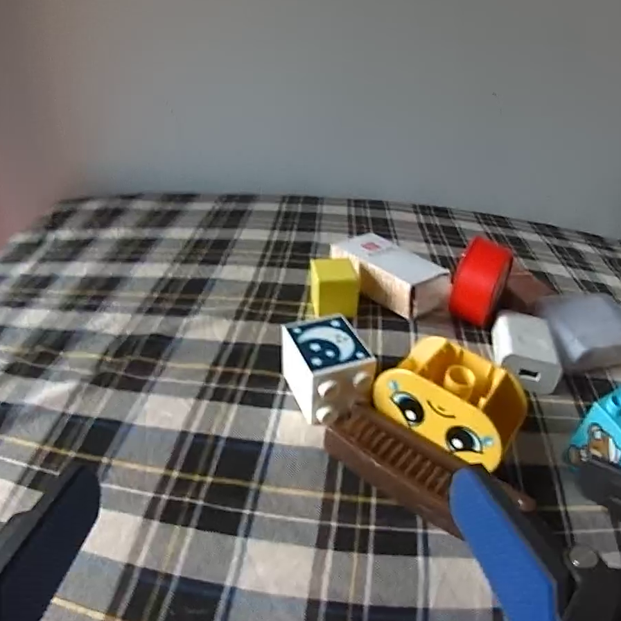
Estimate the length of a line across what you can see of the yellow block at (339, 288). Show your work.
Physical size ≈ 3.0 cm
Opposite edges: (309, 288), (359, 288)
Size in pixels = 359 - 309 = 50 px
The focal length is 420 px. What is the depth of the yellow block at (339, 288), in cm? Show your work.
Distance = focal length · physical size / size in pixels = 420 · 3.0 / 50 = 25.2 cm
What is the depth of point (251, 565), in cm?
14.2
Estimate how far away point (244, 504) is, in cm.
16.3
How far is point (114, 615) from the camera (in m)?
0.12
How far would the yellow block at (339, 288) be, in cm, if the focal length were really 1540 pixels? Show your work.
Distance = focal length · physical size / size in pixels = 1540 · 3.0 / 50 = 92.4 cm
